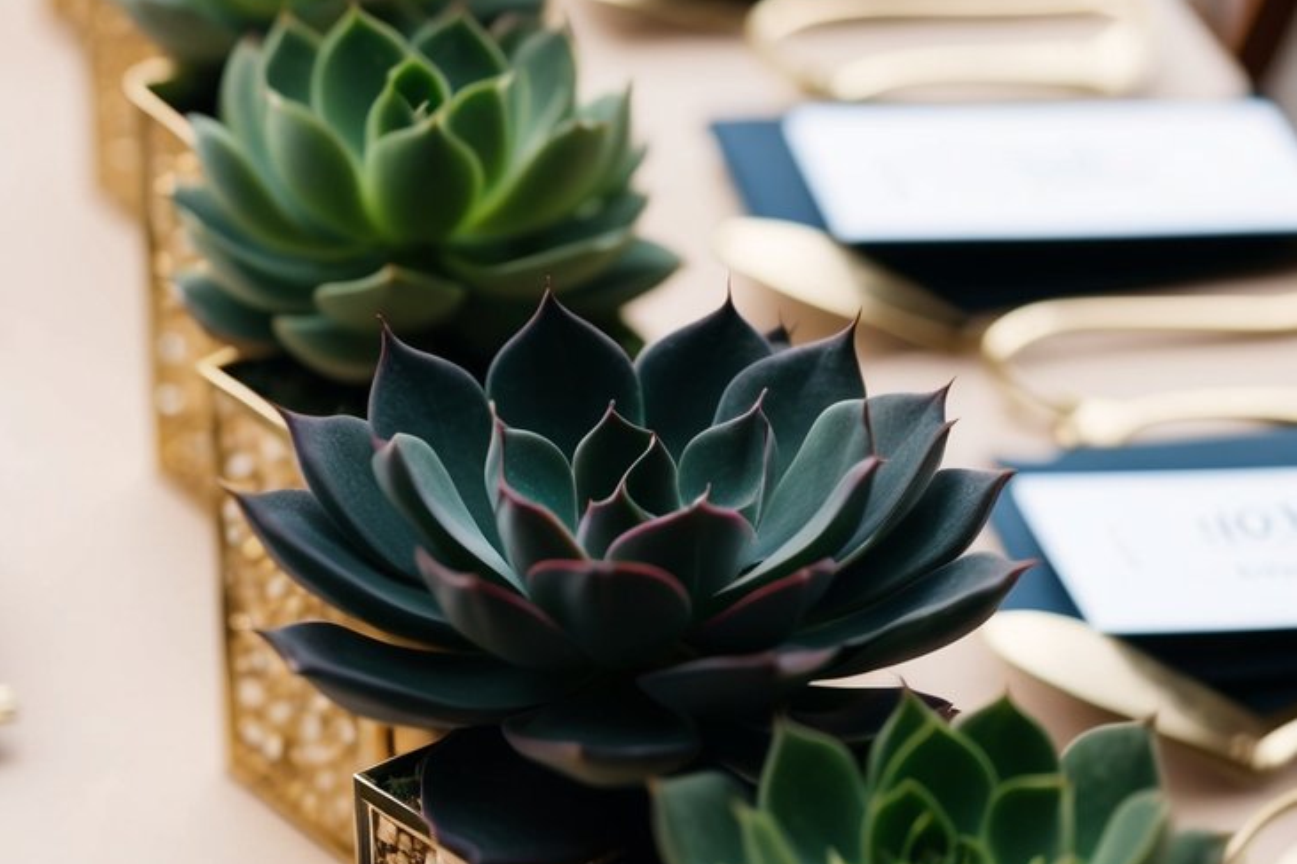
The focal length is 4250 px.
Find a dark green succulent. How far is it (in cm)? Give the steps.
Pixel: (623, 543)
Opposite edges: (279, 563), (985, 517)
Size in the image = √((985 − 279)² + (563 − 517)²) = 707 px
Actual size ≈ 12.1 cm
Depth = focal length × actual size ÷ size in the image = 4250 × 12.1 ÷ 707 = 72.7 cm
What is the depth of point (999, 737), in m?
0.679
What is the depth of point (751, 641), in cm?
71.7
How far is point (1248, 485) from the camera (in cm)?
92.8
